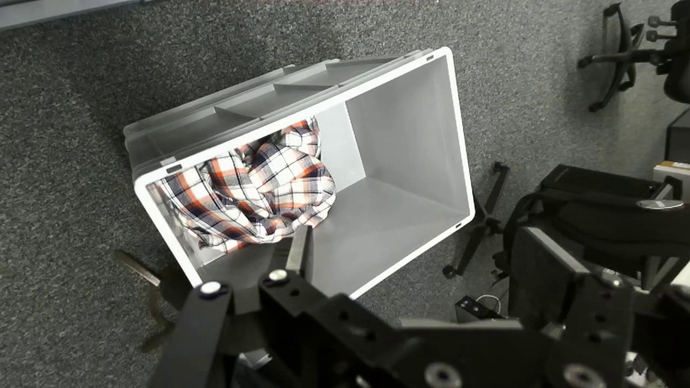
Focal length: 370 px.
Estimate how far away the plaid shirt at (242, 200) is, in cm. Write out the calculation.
Physical size ≈ 35.2 cm
Edges: (184, 225), (324, 167)
Size in the image = √((324 − 184)² + (225 − 167)²) = 152 px
Depth = focal length × physical size / size in the image = 370 × 35.2 / 152 = 85.7 cm
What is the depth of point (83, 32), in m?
0.99
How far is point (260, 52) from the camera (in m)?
1.24
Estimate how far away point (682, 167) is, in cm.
320.1
